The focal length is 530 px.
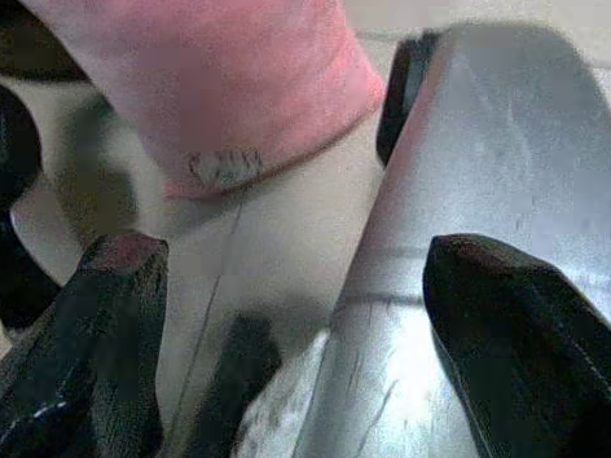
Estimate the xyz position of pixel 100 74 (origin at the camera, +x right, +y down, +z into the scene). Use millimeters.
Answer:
(-158, -119, 388)

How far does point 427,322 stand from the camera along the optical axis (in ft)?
0.37

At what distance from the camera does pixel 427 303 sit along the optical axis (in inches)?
4.24

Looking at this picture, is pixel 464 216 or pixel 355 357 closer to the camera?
pixel 355 357

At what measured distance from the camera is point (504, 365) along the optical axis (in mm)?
79

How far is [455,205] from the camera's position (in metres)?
0.14

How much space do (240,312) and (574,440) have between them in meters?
0.48

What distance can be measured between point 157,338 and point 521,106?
131mm

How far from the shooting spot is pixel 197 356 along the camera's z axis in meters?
0.53

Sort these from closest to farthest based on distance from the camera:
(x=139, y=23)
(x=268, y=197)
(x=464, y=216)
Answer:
(x=464, y=216) → (x=139, y=23) → (x=268, y=197)

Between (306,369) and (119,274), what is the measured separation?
5.2 centimetres

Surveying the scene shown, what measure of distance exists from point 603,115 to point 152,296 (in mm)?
149

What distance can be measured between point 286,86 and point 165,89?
108 millimetres

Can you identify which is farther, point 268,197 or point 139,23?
point 268,197

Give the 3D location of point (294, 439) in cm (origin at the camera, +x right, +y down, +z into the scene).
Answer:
(-0.2, 4.1, 10.5)

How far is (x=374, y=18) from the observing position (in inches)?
22.92

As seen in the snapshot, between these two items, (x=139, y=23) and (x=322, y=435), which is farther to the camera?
(x=139, y=23)

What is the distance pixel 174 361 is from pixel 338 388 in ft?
1.51

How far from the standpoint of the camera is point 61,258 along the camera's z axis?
404 millimetres

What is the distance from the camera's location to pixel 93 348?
0.06 metres

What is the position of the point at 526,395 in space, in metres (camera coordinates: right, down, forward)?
(0.030, 0.022, 0.074)

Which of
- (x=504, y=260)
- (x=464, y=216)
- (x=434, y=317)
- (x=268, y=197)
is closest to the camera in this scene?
(x=504, y=260)

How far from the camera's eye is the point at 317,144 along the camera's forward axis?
21.56 inches
